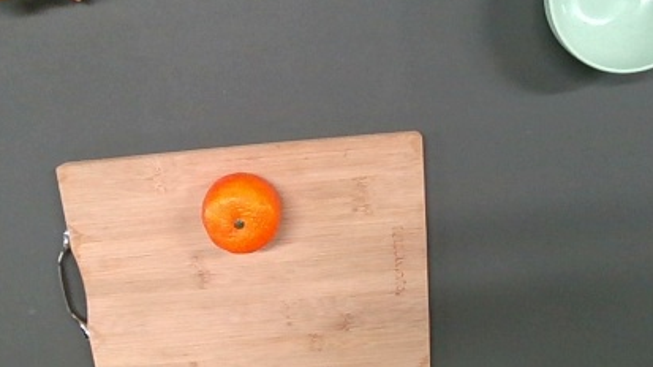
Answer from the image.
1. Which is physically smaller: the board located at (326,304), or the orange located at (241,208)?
The orange
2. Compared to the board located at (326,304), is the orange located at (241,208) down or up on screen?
Up
